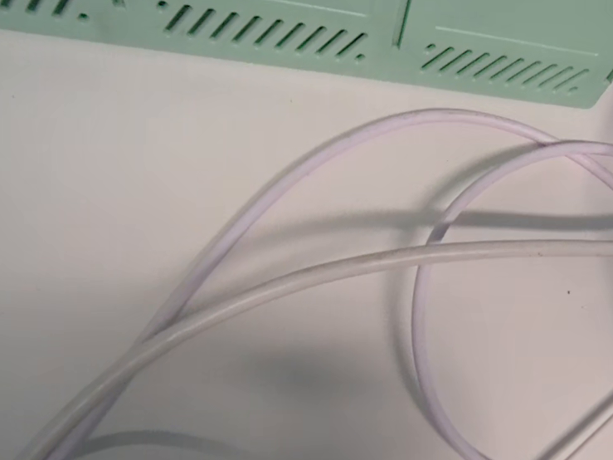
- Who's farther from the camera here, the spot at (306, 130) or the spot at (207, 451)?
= spot at (306, 130)
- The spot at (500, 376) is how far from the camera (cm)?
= 16.7
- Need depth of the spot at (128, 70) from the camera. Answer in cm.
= 20.2
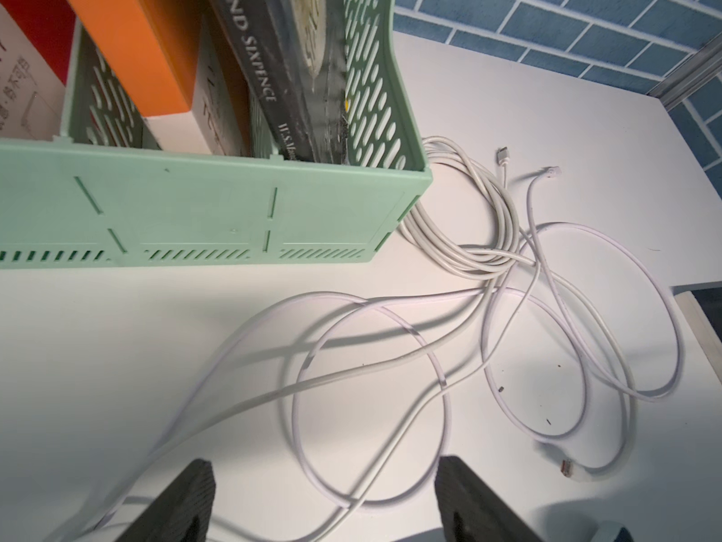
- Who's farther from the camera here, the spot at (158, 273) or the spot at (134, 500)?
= spot at (158, 273)
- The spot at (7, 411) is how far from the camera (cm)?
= 12.5
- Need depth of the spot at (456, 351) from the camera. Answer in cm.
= 23.7
